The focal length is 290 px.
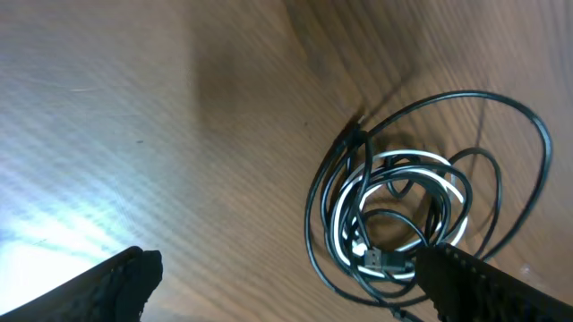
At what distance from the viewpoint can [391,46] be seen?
8.48 inches

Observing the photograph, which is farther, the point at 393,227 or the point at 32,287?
the point at 393,227

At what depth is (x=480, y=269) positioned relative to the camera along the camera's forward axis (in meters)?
0.072

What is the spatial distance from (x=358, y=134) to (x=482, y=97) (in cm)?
13.5

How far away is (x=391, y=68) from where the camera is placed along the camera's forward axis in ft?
0.723

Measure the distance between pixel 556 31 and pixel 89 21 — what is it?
37.8 cm

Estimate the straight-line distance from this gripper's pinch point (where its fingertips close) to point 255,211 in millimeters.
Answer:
120

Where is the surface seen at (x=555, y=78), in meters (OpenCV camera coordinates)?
(0.267, -0.083, 0.288)

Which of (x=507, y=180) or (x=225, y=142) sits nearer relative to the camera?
(x=225, y=142)

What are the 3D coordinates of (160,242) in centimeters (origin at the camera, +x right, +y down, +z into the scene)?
(-8.6, 5.5, 19.5)

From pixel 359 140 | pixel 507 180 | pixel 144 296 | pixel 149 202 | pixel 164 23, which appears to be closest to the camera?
pixel 144 296

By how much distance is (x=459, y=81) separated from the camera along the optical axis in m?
0.246

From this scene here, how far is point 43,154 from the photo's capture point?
15.9 cm

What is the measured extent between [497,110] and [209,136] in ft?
0.862

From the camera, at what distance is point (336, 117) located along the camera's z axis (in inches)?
8.48

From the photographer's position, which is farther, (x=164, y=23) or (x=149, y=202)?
(x=149, y=202)

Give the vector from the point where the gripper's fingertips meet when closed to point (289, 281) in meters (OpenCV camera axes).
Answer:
(0.002, 0.066, 0.146)

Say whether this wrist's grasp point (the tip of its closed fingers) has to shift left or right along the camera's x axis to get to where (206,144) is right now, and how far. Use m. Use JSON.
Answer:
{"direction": "left", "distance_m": 0.052}

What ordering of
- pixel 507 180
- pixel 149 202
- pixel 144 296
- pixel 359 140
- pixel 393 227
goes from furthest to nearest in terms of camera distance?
pixel 507 180 > pixel 393 227 > pixel 359 140 > pixel 149 202 > pixel 144 296

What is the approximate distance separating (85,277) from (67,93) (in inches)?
5.03

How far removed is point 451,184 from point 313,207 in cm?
11.5

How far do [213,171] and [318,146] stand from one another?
0.078 metres

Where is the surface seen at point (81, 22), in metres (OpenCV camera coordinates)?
(-0.108, -0.072, 0.149)

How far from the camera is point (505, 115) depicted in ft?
0.908

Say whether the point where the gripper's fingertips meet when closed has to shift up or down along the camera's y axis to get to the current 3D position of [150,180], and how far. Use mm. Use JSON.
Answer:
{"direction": "up", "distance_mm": 22}

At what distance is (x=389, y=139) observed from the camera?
0.237 metres

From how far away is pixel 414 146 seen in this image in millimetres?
248
